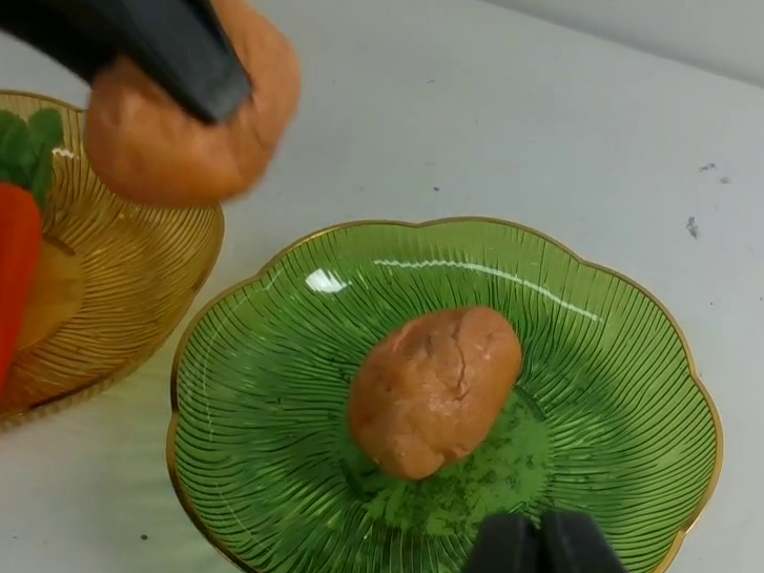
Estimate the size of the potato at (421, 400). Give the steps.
Real size ≈ 9.1 cm
Edge pixels: (367, 455), (504, 318)
Apparent size = √((504 − 367)² + (455 − 318)²) = 194 px
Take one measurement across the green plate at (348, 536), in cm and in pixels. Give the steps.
Real size ≈ 24.7 cm
Edge pixels: (173, 483), (690, 358)
Apparent size = √((690 − 173)² + (483 − 358)²) = 532 px
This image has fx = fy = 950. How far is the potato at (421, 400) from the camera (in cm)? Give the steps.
Depth = focal length × real size ÷ apparent size = 950 × 9.1 ÷ 194 = 44.6 cm
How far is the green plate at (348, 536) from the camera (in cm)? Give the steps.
Depth = focal length × real size ÷ apparent size = 950 × 24.7 ÷ 532 = 44.1 cm
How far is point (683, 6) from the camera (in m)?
0.742
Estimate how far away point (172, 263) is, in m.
0.504
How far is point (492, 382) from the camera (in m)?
0.425
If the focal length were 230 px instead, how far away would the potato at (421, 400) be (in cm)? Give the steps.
Depth = focal length × real size ÷ apparent size = 230 × 9.1 ÷ 194 = 10.8 cm
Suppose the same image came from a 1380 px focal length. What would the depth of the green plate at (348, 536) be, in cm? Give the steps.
Depth = focal length × real size ÷ apparent size = 1380 × 24.7 ÷ 532 = 64.1 cm
